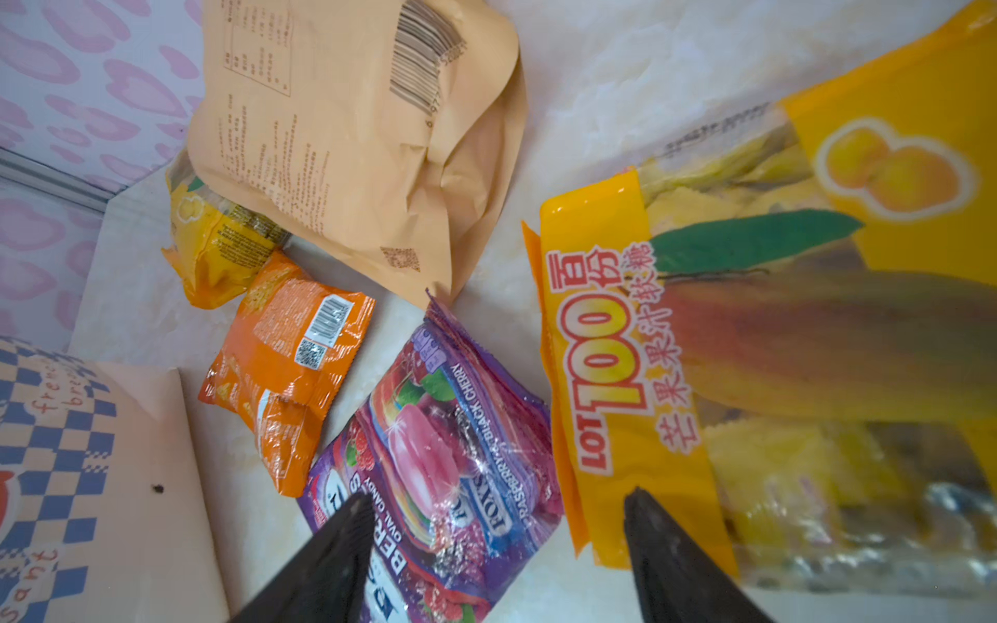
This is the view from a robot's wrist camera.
Operator: Which of the yellow packet near (226,241) or the tan pouch near (358,124) survives longer if the picture is cropped upward from its bottom? Return JSON.
Robot: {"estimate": "the tan pouch"}
Operator: Trimming the picture strip by strip from its bottom, does the tan pouch near (358,124) survive longer than the yellow packet near (226,241)? Return JSON.
Robot: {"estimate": "yes"}
Operator: Counting everything to the gripper's left as seen by the camera, is the tan pouch near (358,124) one of the things counted? Return JSON.
Robot: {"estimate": "yes"}
